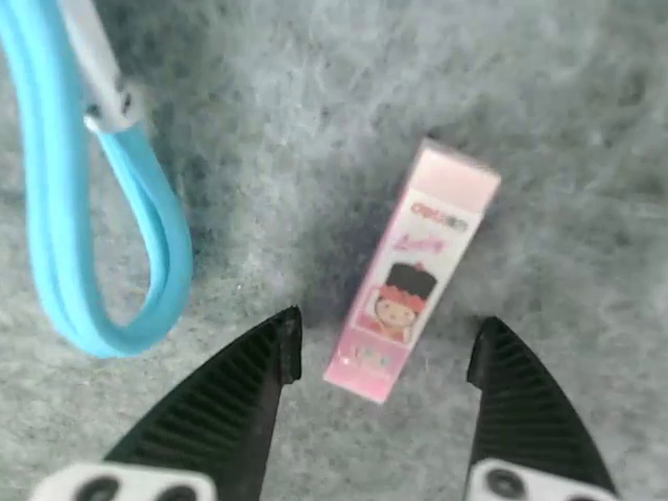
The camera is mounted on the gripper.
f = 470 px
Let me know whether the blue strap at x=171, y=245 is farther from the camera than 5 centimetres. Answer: Yes
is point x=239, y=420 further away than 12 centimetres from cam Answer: No
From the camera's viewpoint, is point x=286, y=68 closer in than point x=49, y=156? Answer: No
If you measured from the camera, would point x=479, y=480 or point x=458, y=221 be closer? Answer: Point x=479, y=480
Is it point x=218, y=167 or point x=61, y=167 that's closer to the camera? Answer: Point x=61, y=167
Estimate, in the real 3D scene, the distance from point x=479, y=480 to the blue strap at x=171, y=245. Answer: 7.8 centimetres
